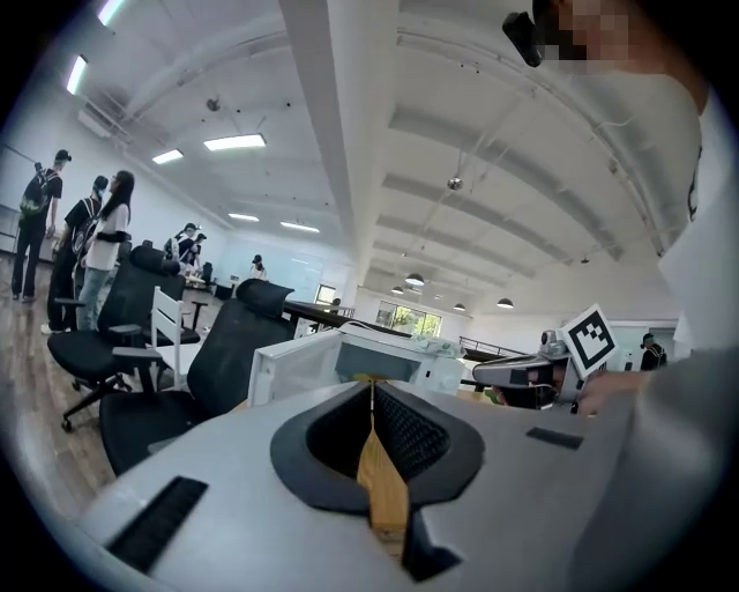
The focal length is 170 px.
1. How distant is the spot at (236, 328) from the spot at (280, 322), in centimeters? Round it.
Approx. 24 centimeters
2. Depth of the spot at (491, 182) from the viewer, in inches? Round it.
Approx. 96 inches
